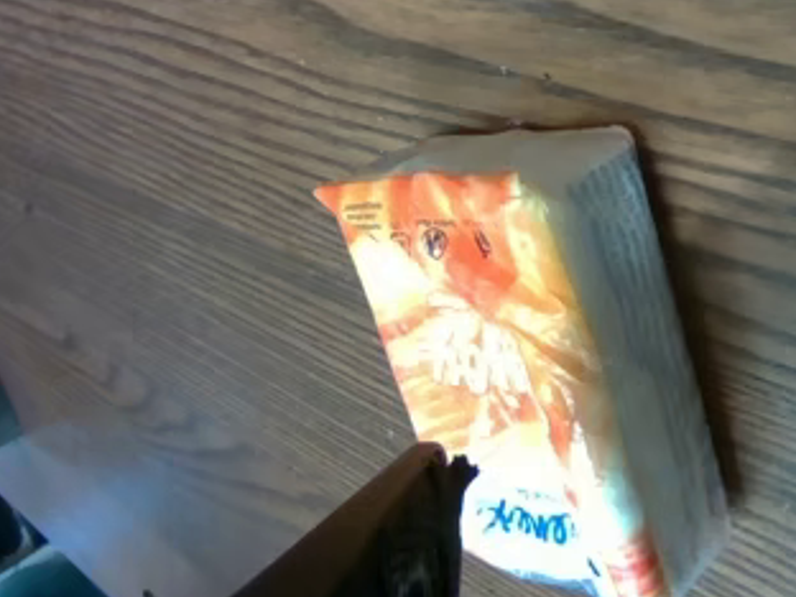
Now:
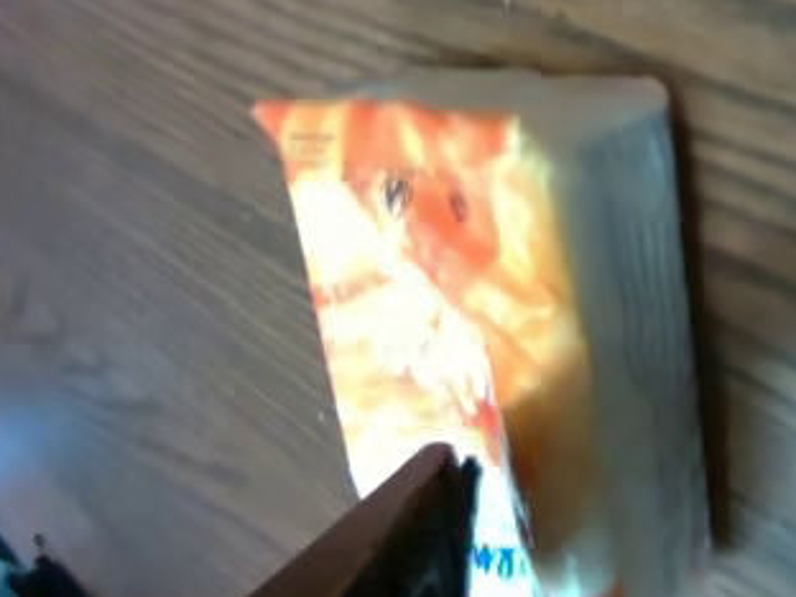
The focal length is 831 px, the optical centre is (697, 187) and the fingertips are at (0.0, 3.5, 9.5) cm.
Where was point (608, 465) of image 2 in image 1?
[625, 433]
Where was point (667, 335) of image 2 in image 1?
[658, 321]
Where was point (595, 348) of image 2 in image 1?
[601, 339]
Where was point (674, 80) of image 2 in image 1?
[635, 123]
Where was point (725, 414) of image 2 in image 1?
[718, 378]
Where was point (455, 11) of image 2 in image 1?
[463, 81]
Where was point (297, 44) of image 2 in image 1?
[334, 120]
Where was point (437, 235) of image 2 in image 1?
[470, 270]
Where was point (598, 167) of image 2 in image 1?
[583, 200]
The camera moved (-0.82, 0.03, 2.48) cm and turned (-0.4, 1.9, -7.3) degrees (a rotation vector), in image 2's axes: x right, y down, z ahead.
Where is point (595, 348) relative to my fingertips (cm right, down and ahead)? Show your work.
Match in image 1: (601, 339)
Lens distortion: small
Without the rotation = (601, 339) rotated by (0.4, -1.9, 7.3) degrees = (555, 319)
Disparity in x = 555 - 595 = -40 px
Pixels from centre = 555 - 697 = -142 px
Depth = (focal length × move right - pixels from centre × move ahead) / disparity = (831 × (-0.82) - (-142) × 2.48) / (-40) = (-681.42 - (-352.16)) / (-40) = -329.26 / (-40) = 8.2 cm
Right of the camera = (x - centre x) × depth / focal length = (595 - 697) × 8.2 / 831 = -1.0 cm
Down from the camera = (y - centre y) × depth / focal length = (348 - 187) × 8.2 / 831 = 1.6 cm
Offset = (right, down, depth) - fingertips = (-1.0, 1.6, 8.2) - (0.0, 3.5, 9.5) = (-1.0, -1.9, -1.3) cm
If I closed now, would that point be between the fingertips? no
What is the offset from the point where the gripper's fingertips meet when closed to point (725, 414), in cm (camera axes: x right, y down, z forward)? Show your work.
Match in image 1: (718, 378)
Lens distortion: small
Without the rotation = (718, 378) rotated by (0.4, -1.9, 7.3) degrees = (666, 371)
Disparity in x = 666 - 725 = -59 px
Pixels from centre = 666 - 697 = -31 px
Depth = (focal length × move right - pixels from centre × move ahead) / disparity = (831 × (-0.82) - (-31) × 2.48) / (-59) = (-681.42 - (-76.88)) / (-59) = -604.54 / (-59) = 10.2 cm
Right of the camera = (x - centre x) × depth / focal length = (725 - 697) × 10.2 / 831 = 0.3 cm
Down from the camera = (y - centre y) × depth / focal length = (414 - 187) × 10.2 / 831 = 2.8 cm
Offset = (right, down, depth) - fingertips = (0.3, 2.8, 10.2) - (0.0, 3.5, 9.5) = (0.3, -0.7, 0.7) cm
If I closed now, would that point be between the fingertips? maybe
